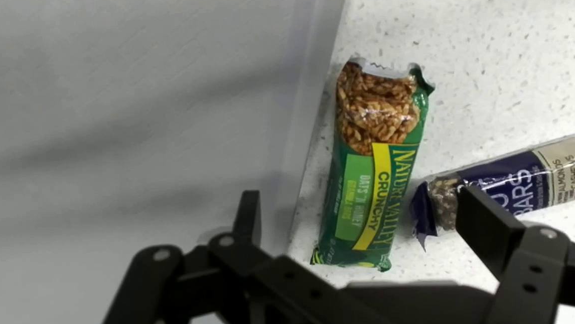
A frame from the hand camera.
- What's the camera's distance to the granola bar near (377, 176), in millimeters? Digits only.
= 180
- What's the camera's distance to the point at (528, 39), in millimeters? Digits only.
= 172
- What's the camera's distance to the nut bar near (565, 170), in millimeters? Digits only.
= 184
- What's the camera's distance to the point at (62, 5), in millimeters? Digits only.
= 168
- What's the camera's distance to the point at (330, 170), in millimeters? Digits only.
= 206
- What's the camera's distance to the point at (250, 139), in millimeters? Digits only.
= 199
